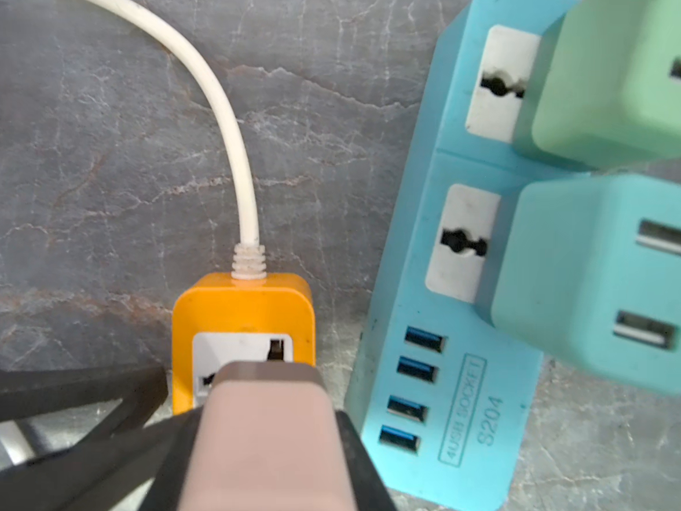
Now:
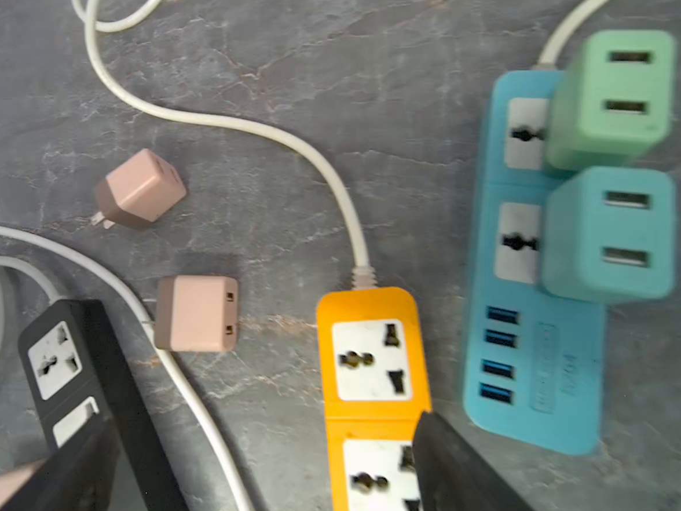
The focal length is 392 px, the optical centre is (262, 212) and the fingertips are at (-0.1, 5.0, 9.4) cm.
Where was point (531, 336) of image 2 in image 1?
[454, 370]
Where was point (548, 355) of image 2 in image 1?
[470, 396]
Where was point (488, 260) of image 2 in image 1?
[419, 263]
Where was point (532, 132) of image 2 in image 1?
[508, 84]
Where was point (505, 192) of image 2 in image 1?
[459, 169]
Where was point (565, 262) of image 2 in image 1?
[549, 316]
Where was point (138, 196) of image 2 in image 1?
out of view
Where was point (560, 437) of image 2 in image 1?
[464, 494]
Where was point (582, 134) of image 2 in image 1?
[626, 114]
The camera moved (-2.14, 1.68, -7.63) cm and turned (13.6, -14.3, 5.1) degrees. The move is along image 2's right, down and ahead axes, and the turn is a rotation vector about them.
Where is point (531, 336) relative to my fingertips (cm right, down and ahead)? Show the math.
Match in image 1: (454, 370)
Lens distortion: small
With the camera's turn undone = (454, 370) rotated by (-13.6, 14.3, -5.1) degrees = (666, 510)
Disparity in y = 510 − 336 = 174 px
Pixels from centre = 510 − 212 = 298 px
Depth = (focal length × move down − pixels from centre × move ahead) ÷ disparity = (392 × 1.68 − 298 × (-7.63)) ÷ 174 = (658.56 − (-2273.74)) ÷ 174 = 2932.3 ÷ 174 = 16.9 cm
Right of the camera ≈ 11.6 cm
Down from the camera ≈ 5.0 cm
Offset = (right, down, depth) − fingertips = (11.6, 5.0, 16.9) − (-0.1, 5.0, 9.4) = (11.7, 0.0, 7.5) cm
Between the fingers? no
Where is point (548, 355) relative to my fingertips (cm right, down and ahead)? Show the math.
Match in image 1: (470, 396)
Lens distortion: small
With the camera's turn undone = (470, 396) rotated by (-13.6, 14.3, -5.1) degrees = (705, 554)
Disparity in y = 554 − 355 = 199 px
Pixels from centre = 554 − 212 = 342 px
Depth = (focal length × move down − pixels from centre × move ahead) ÷ disparity = (392 × 1.68 − 342 × (-7.63)) ÷ 199 = (658.56 − (-2609.46)) ÷ 199 = 3268.02 ÷ 199 = 16.4 cm
Right of the camera ≈ 12.0 cm
Down from the camera ≈ 5.6 cm
Offset = (right, down, depth) − fingertips = (12.0, 5.6, 16.4) − (-0.1, 5.0, 9.4) = (12.1, 0.6, 7.0) cm
Between the fingers? no
